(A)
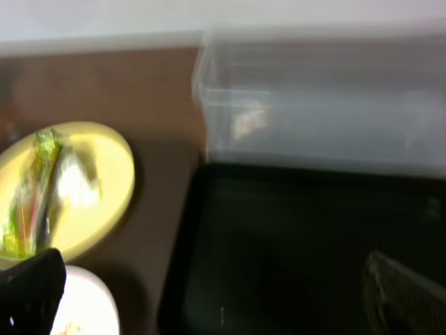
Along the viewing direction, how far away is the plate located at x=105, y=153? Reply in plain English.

It's 37.4 centimetres away.

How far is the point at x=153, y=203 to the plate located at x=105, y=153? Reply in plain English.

Close to 9.8 centimetres.

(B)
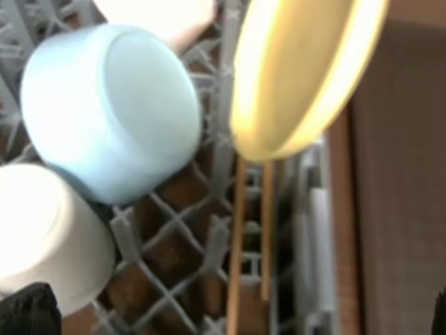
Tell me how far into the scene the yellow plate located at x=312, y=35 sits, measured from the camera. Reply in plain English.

That's 29.3 centimetres.

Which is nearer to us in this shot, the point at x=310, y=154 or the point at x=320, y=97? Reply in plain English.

The point at x=320, y=97 sits closer.

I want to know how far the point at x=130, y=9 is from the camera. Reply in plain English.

Approximately 29.4 centimetres.

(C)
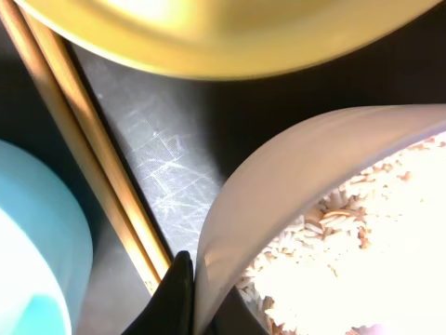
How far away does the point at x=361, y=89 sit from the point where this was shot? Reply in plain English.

Approximately 11.2 centimetres.

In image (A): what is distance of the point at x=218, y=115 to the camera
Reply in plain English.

That's 31.2 centimetres.

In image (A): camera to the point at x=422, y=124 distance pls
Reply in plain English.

That's 37.6 centimetres.

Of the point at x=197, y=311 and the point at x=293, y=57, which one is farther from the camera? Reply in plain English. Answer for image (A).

I think the point at x=293, y=57.

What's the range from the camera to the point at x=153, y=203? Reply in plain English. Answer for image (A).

Somewhere near 33.8 centimetres.

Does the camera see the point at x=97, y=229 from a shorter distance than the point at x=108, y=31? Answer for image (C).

no

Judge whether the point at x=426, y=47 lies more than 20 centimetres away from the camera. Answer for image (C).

no

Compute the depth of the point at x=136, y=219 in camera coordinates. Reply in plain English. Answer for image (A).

The depth is 32.5 centimetres.

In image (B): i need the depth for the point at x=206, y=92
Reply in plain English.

I'd say 36.7 centimetres.

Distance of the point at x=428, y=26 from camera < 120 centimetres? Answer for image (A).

yes

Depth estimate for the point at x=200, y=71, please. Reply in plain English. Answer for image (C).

It's 9.4 centimetres away.

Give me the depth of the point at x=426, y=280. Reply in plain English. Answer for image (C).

Close to 12.8 centimetres.

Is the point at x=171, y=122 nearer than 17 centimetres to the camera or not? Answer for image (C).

yes

